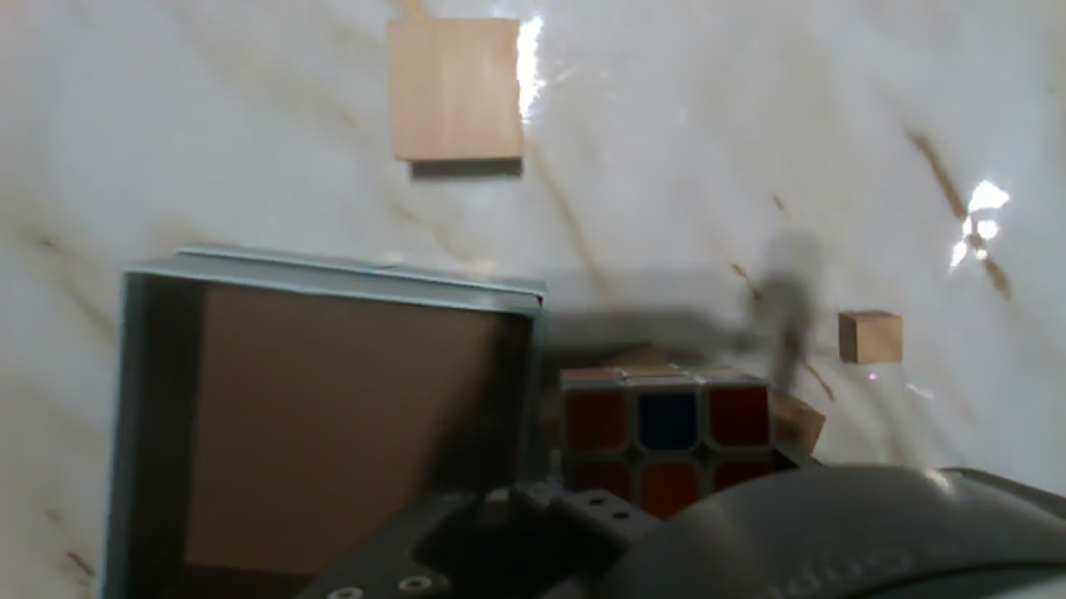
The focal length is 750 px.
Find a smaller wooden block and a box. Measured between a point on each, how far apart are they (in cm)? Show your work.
Smaller wooden block: at (871, 330), depth ≈ 33.0 cm
Box: at (327, 376), depth ≈ 33.9 cm
Gap across the image ≈ 24.2 cm
Depth gap = 33.9 - 33.0 = 0.9 cm
Total distance = √(gap across the image² + depth gap²) = √(24.2² + 0.9²) = 24.2 cm
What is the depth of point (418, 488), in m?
0.35
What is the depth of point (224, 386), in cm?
33.7
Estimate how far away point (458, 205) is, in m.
0.33
